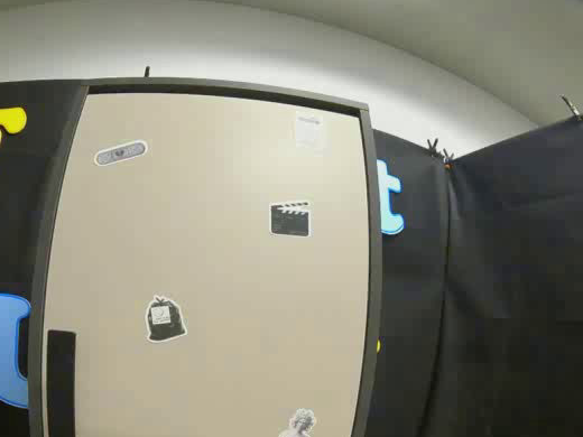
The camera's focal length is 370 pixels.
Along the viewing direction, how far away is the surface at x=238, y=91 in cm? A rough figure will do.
Close to 46 centimetres.
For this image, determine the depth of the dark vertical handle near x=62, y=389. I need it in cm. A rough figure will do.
The camera is 28 centimetres from the dark vertical handle near x=62, y=389.
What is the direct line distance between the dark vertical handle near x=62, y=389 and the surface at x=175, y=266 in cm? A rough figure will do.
It's about 19 centimetres.
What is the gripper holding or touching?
No gripper is visible, and nothing is seen being held or touched.
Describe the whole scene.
A pale, dark-framed panel that looks like a cabinet door fills much of the view, with stickers including a clapperboard and a black sack, and a dark strip at its lower left. Black fabric hangs behind and to the right, with blue and yellow shapes, including a light blue letter t, partly visible. A pale wall and ceiling appear above.
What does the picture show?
It shows a pale beige panel with a dark frame and several stickers on it, in front of black fabric screens.
